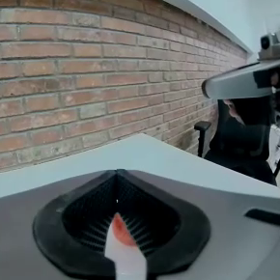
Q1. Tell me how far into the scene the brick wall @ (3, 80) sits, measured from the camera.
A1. ~28.3 cm

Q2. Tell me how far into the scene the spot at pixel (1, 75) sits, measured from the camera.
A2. ~27.4 cm

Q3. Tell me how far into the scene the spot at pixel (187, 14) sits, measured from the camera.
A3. ~71.8 cm

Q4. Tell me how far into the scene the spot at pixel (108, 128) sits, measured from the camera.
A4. ~59.3 cm

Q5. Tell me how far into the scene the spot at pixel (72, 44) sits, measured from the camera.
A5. ~37.9 cm

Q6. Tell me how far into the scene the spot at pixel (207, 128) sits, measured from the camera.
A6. ~90.2 cm

